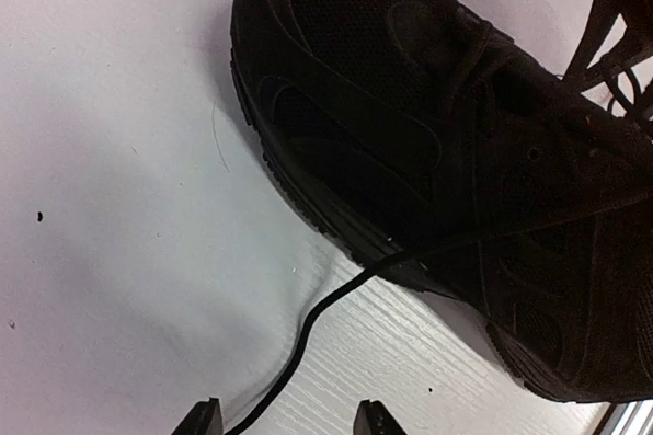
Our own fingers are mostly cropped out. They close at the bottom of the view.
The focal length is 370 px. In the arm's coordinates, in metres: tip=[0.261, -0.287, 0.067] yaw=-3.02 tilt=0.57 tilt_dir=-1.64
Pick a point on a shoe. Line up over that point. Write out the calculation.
Shoe: pixel (420, 139)
Going straight down, the gripper lands at: (276, 358)
Error right in the picture ≈ 0.040 m
Error up in the picture ≈ 0.080 m
Picture right, in the arm's axes = (cos(yaw), sin(yaw)) = (cos(-3.02), sin(-3.02)) = (-0.993, -0.121)
Picture up, in the arm's axes = (-sin(yaw), cos(yaw)) = (0.121, -0.993)
Move = error right × picture right + error up × picture up = 0.040 × (-0.993, -0.121) + 0.080 × (0.121, -0.993) = (-0.030, -0.084) m
Goal = tip + move = (0.261, -0.287) + (-0.030, -0.084) = (0.231, -0.371) m
Distance to move = √((-0.030)² + (-0.084)²) = 0.089 m
Lined up already (within 0.02 m)? 0.089 ≥ 0.02, so no
